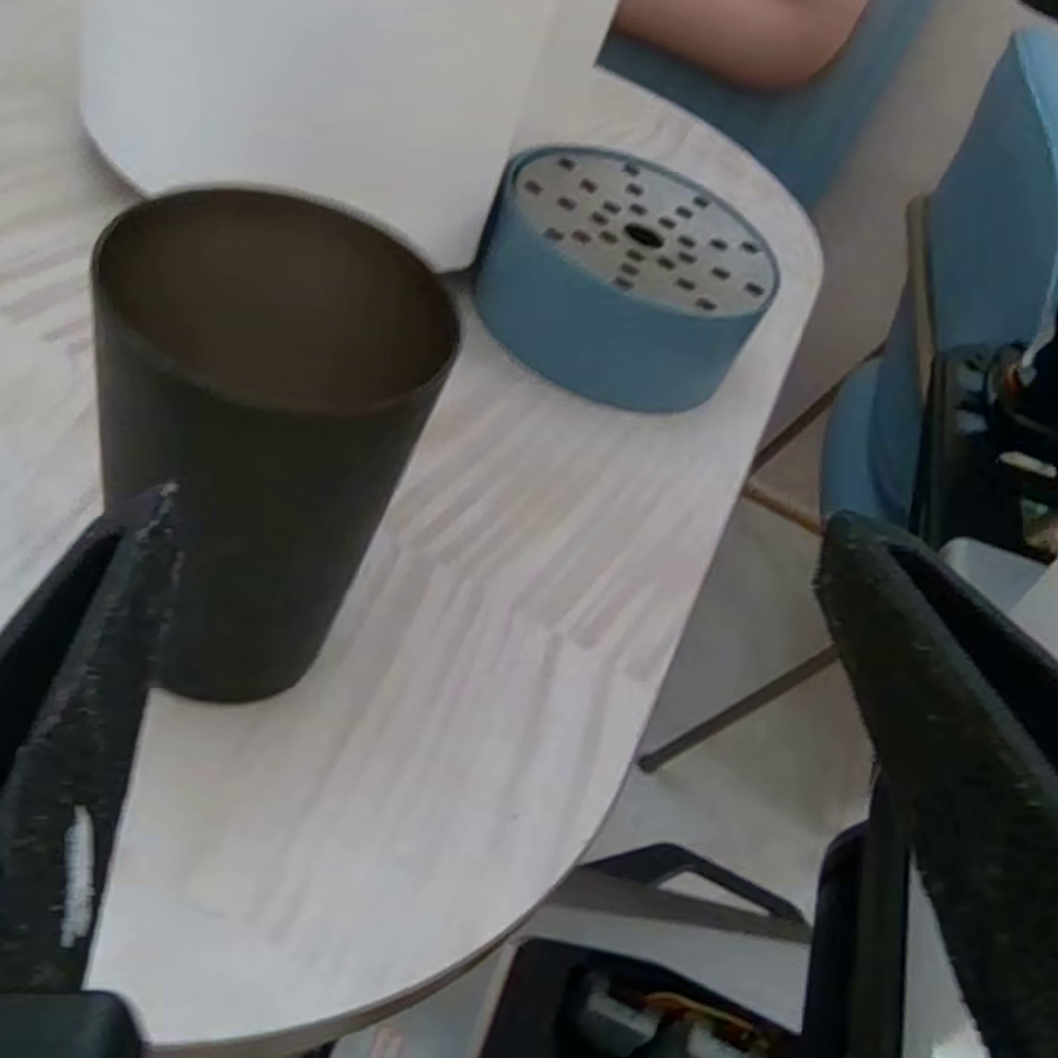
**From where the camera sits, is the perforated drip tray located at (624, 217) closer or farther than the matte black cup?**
farther

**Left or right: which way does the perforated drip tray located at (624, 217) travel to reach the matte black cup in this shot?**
left

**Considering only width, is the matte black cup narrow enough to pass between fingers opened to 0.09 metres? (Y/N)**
Y

